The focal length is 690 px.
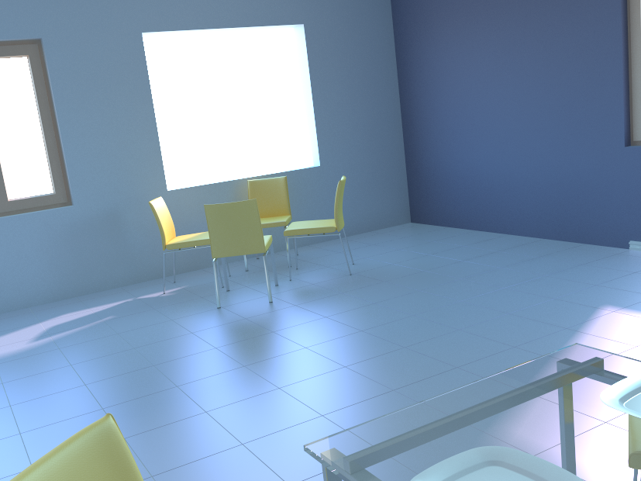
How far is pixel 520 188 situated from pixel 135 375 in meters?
3.54

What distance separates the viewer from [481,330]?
3.53 m

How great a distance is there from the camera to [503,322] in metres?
3.62

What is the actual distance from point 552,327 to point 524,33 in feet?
9.05

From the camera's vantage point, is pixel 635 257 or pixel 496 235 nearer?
pixel 635 257

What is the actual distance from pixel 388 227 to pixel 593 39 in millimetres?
2698

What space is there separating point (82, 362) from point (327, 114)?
3.49m

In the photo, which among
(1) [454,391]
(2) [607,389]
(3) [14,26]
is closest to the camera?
(2) [607,389]

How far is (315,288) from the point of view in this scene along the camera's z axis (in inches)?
189

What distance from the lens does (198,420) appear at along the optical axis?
283 cm

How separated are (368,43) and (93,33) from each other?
8.33ft

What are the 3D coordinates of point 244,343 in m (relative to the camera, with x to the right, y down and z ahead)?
(-0.42, 0.57, 3.77)

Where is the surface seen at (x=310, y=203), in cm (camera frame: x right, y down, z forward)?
(-9, -34, 639)

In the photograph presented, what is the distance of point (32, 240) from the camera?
521 centimetres

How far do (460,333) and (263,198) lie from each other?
2.80 m

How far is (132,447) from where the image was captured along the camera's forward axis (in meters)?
2.66

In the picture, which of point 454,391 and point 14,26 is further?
point 14,26

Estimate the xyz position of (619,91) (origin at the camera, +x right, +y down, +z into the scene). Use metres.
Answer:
(2.02, -1.00, 4.69)

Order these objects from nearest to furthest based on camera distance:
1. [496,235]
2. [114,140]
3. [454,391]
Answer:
[454,391] → [114,140] → [496,235]

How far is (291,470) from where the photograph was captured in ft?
7.68

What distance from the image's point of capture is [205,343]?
3854mm

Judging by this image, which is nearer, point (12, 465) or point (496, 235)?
point (12, 465)

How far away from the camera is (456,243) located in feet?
18.8
